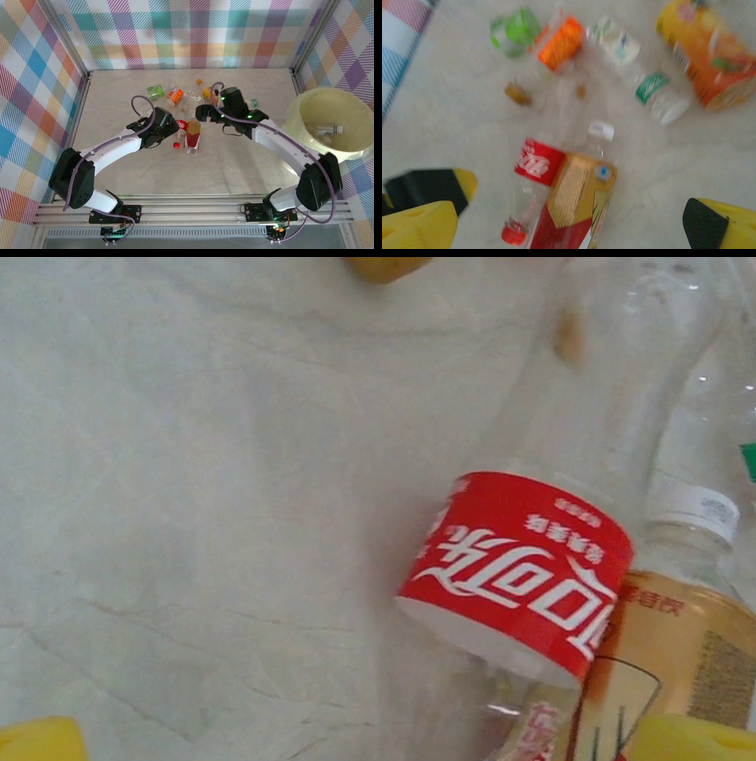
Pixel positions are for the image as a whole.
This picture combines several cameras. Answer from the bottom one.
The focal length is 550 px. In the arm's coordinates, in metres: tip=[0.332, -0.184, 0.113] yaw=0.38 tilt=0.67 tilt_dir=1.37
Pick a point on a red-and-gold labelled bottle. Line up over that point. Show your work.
Red-and-gold labelled bottle: pixel (673, 663)
Spot straight below the gripper: (243, 671)
Offset right in the picture: about 0.119 m
Offset up in the picture: about 0.003 m
Picture right, in the arm's axes = (cos(yaw), sin(yaw)) = (cos(0.38), sin(0.38)) = (0.929, 0.371)
Picture up, in the arm's axes = (-sin(yaw), cos(yaw)) = (-0.371, 0.929)
Move = offset right * picture right + offset up * picture up = 0.119 * (0.929, 0.371) + 0.003 * (-0.371, 0.929) = (0.109, 0.047) m
Target = tip + move = (0.332, -0.184) + (0.109, 0.047) = (0.441, -0.137) m
Distance to move = sqrt(0.109^2 + 0.047^2) = 0.119 m
Lined up before moving (within 0.02 m)? 0.119 >= 0.02, so no
